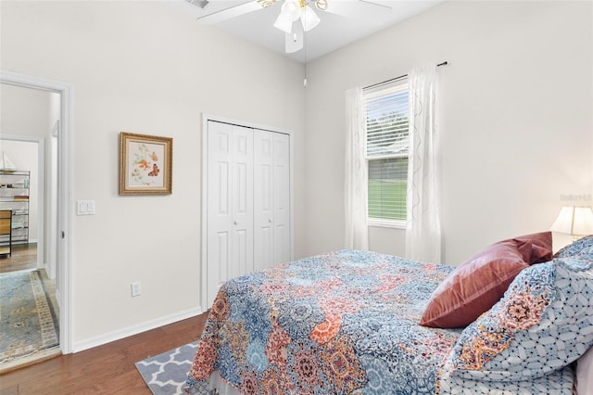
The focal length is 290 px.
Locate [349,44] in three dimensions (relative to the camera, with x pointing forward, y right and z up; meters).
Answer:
(3.50, 0.64, 1.83)

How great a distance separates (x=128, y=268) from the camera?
2.61 meters

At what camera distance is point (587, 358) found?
80 centimetres

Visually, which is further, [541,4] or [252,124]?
[252,124]

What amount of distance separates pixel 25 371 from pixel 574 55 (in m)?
4.46

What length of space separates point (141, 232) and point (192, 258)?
22.6 inches

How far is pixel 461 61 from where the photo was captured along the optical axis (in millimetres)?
2619

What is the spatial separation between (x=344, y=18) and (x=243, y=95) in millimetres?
1354

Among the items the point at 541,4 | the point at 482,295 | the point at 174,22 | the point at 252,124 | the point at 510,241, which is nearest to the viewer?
the point at 482,295

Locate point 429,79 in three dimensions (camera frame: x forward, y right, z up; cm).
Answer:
(276, 125, 111)

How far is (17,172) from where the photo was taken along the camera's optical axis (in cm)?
637

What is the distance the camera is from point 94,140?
2.42m

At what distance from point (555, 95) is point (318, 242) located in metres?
2.76

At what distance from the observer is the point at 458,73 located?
8.66 feet

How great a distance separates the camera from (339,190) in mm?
3664

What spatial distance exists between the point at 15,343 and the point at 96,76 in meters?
2.28

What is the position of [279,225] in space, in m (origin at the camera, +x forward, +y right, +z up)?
(3.82, -0.22, -0.37)

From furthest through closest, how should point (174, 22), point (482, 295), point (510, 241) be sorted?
point (174, 22), point (510, 241), point (482, 295)

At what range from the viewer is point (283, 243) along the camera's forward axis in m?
3.88

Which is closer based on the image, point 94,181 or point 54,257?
point 94,181

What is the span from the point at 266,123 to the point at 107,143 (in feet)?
5.74

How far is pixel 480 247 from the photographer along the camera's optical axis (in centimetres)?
253

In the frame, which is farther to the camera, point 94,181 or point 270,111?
point 270,111
